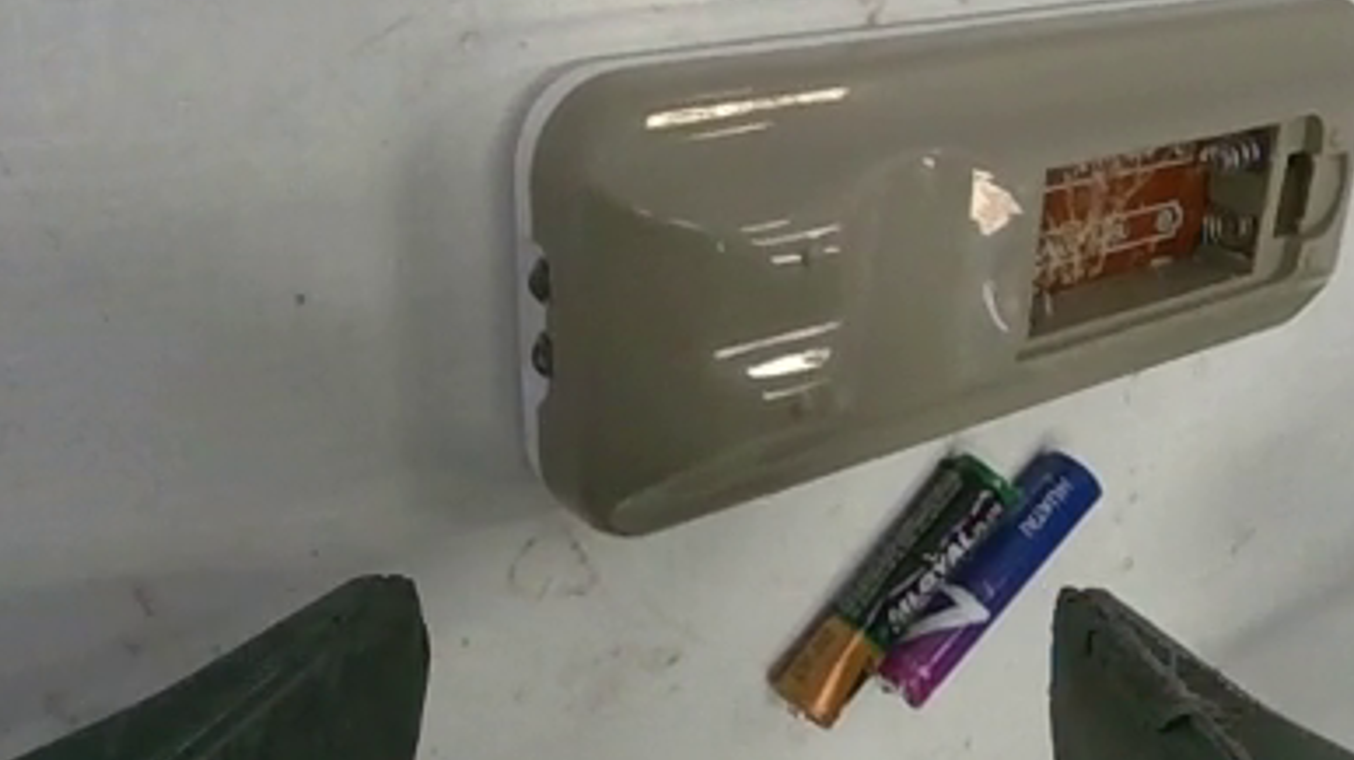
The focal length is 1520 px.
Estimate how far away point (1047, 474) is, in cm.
22.3
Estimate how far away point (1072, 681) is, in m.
0.14
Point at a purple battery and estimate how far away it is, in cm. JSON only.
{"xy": [1058, 492], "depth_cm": 22.2}
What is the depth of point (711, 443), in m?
0.16
